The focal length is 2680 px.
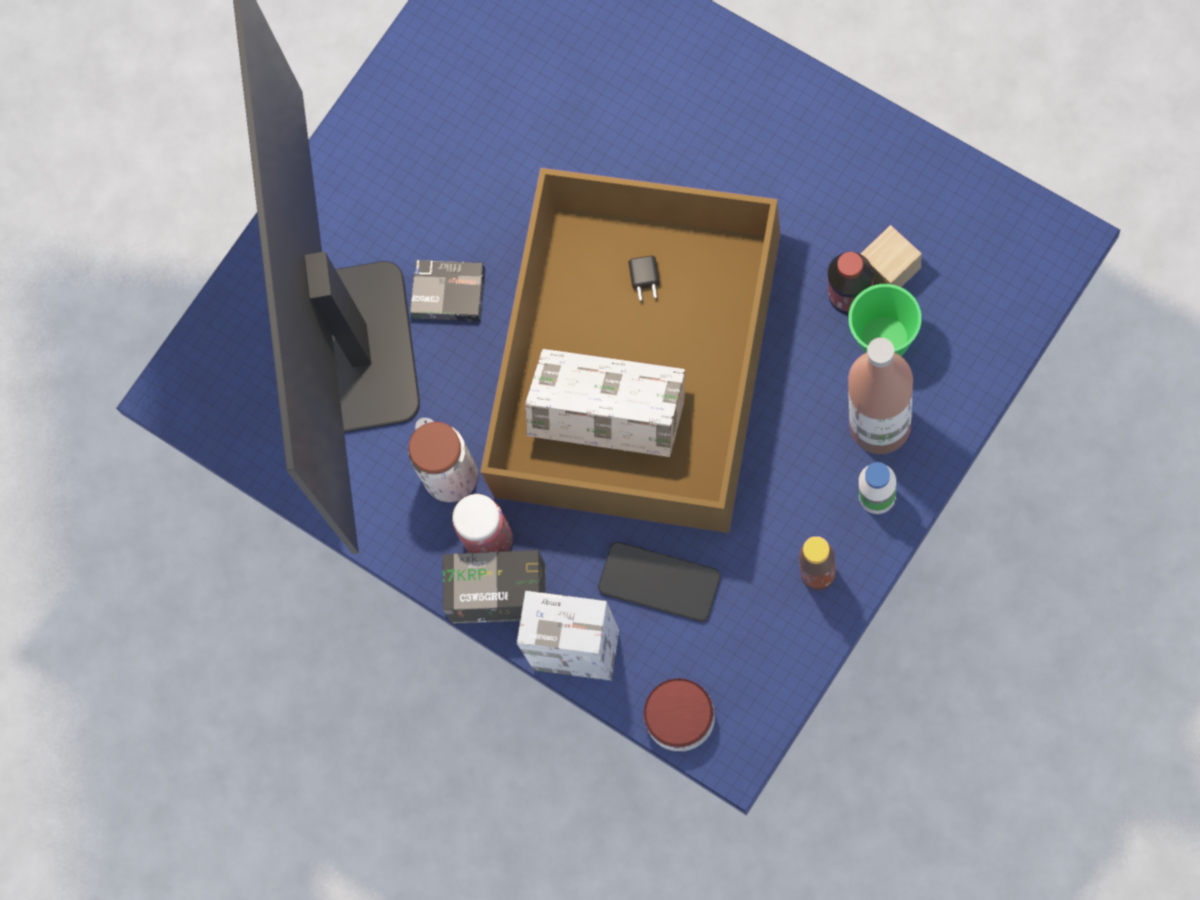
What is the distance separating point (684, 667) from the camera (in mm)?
3281

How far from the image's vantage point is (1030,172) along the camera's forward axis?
4.079 meters

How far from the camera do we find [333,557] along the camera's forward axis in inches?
158.28

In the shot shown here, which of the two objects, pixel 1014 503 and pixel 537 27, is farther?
pixel 1014 503

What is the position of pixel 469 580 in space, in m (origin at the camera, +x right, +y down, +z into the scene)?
(-0.159, 0.159, 3.258)

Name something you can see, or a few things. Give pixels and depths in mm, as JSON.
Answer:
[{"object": "box", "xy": [605, 402], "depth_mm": 3291}, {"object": "bottle", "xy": [817, 564], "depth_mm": 3188}]

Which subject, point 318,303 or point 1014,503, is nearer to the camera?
point 318,303

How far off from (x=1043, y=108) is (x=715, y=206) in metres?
0.951

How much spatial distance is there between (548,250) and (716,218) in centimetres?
22.3

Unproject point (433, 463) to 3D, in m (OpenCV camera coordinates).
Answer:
(-0.202, 0.016, 3.239)

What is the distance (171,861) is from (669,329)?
45.76 inches

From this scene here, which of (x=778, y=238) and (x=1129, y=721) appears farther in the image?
(x=1129, y=721)

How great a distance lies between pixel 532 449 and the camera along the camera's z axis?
3.374m

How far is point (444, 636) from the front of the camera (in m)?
3.970

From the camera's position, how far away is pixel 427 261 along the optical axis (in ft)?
11.260

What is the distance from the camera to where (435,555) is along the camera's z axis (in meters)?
3.352

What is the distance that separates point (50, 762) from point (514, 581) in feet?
3.479

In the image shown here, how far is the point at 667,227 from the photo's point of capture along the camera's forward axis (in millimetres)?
3438
